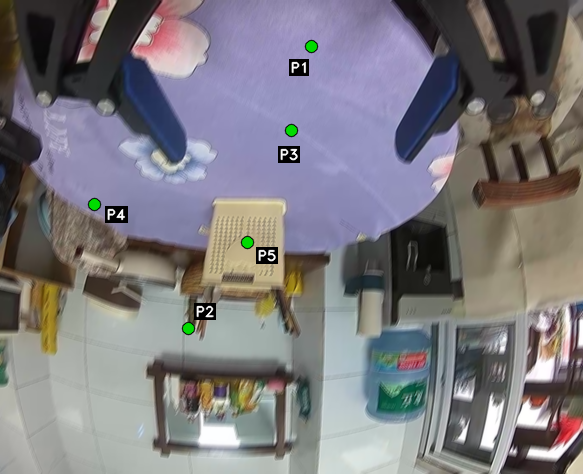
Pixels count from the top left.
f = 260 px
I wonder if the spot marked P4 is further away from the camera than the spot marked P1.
Yes

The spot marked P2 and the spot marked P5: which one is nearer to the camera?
The spot marked P5

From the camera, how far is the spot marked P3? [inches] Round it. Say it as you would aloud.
Eleven inches

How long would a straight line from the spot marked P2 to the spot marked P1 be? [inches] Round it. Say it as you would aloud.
Fifty-three inches

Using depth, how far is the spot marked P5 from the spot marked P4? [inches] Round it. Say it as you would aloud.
Fourteen inches

